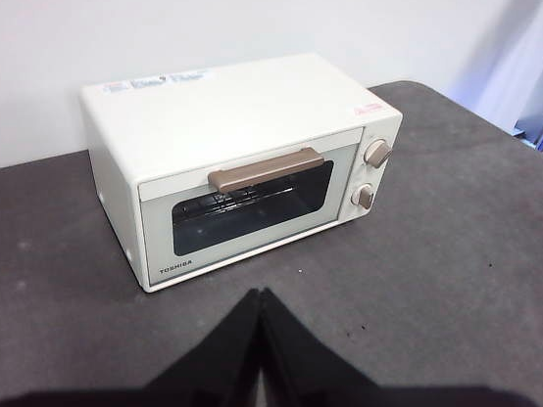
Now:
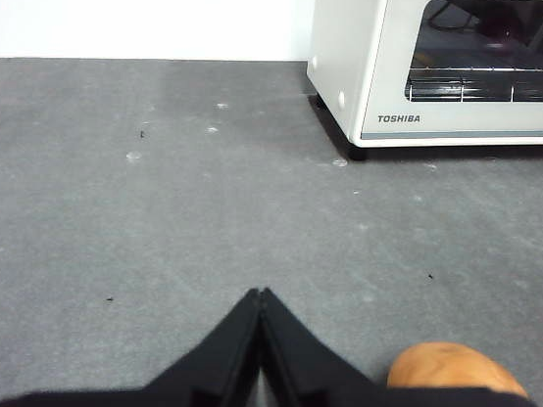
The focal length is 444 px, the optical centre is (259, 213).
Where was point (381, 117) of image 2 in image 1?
[162, 270]
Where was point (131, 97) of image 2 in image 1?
out of view
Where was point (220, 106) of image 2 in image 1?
[22, 246]
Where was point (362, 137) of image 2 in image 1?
[150, 285]
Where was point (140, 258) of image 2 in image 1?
out of view
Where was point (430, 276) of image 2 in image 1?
hidden
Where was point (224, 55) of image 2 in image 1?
[12, 161]
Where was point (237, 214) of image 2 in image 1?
hidden
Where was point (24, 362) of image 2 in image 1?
out of view
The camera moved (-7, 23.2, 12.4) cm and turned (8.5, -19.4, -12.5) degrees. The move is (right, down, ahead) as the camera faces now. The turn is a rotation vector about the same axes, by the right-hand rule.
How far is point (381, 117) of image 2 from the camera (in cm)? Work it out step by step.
Same point in image 1: (162, 270)
Lens distortion: small
Corrected for the turn = (162, 270) rotated by (-8.5, 19.4, 12.5) degrees = (295, 331)
Parallax in y = 331 - 117 = 214 px
Pixels from centre = 331 - 213 = 118 px
Depth = (focal length * move down - pixels from centre * move ahead) / parallax = (444 * 23.2 - 118 * 12.4) / 214 = (10300.8 - 1463.2) / 214 = 8837.6 / 214 = 41.3 cm
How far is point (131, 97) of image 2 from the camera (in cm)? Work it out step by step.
Same point in image 1: out of view, so can't triangulate
Depth: about 57.3 cm
